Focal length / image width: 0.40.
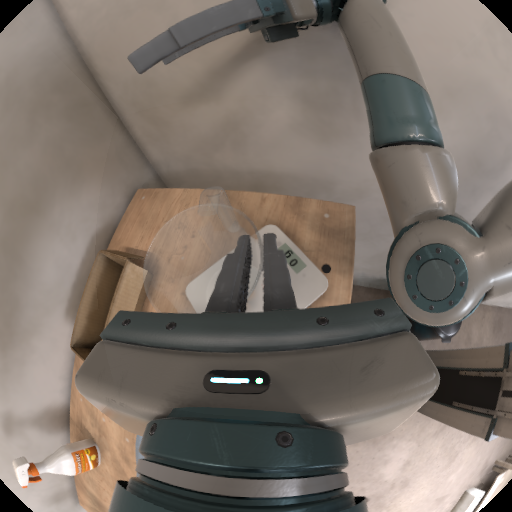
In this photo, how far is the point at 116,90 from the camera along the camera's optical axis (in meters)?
0.304

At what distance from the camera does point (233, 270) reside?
0.135m

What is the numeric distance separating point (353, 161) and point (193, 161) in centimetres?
43.7

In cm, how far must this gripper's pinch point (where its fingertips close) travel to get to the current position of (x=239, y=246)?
3.7

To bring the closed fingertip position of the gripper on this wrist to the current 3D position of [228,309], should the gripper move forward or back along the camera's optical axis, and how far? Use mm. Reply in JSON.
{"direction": "back", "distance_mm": 110}

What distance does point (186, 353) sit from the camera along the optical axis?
6.0cm

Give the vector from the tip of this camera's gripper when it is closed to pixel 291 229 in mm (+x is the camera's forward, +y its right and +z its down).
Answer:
(198, 70, -42)

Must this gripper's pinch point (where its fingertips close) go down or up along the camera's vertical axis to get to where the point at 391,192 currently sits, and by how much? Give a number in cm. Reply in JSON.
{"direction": "up", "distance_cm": 4.4}

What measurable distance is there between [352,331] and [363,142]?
0.439 metres

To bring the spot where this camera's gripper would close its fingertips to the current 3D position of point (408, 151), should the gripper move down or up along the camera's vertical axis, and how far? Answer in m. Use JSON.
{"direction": "up", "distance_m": 0.071}

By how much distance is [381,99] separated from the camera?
0.118 meters

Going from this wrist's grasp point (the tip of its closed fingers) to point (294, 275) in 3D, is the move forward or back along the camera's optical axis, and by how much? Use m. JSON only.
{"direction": "forward", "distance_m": 0.141}

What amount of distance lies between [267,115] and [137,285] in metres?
0.431

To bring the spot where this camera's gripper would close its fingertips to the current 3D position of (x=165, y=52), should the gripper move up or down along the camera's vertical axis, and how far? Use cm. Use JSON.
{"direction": "up", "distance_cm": 16.1}

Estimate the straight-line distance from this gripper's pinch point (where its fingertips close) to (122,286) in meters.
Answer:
0.279

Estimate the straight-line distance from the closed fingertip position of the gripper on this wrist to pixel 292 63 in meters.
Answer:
0.326

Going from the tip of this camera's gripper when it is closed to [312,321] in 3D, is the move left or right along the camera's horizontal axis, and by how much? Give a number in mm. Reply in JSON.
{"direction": "right", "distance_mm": 19}

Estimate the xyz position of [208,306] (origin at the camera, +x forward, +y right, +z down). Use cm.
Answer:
(10.2, -2.5, 2.6)

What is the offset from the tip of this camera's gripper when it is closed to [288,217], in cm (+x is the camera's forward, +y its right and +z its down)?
(21.0, 6.6, -6.9)

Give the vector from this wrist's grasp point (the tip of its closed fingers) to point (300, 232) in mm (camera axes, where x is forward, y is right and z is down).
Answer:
(192, 87, -36)
